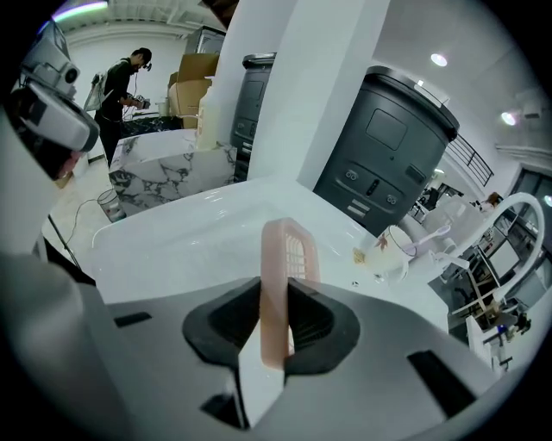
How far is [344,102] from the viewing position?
298 millimetres

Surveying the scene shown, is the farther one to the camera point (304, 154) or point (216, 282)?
point (304, 154)

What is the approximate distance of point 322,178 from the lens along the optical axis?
60.3cm

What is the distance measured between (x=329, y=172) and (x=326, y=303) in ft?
2.018

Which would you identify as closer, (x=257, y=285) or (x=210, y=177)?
(x=257, y=285)

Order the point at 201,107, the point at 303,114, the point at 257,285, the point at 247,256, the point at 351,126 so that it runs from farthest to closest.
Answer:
the point at 351,126
the point at 201,107
the point at 303,114
the point at 247,256
the point at 257,285

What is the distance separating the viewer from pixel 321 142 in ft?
1.156

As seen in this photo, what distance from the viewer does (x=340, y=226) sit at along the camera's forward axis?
30.0 cm

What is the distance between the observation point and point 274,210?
31.7 cm

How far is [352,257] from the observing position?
257mm

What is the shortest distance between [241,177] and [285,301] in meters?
0.953

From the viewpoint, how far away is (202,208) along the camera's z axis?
0.228 meters

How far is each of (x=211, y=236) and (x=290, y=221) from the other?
0.162 meters

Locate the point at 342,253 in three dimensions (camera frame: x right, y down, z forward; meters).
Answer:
(0.148, 0.083, 0.263)

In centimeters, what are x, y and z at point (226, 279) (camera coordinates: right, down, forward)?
(-7.9, 10.2, 18.9)

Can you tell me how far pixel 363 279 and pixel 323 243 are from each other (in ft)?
0.413

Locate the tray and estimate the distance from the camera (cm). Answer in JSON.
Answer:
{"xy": [278, 285], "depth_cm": 9.7}

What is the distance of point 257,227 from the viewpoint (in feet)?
0.967
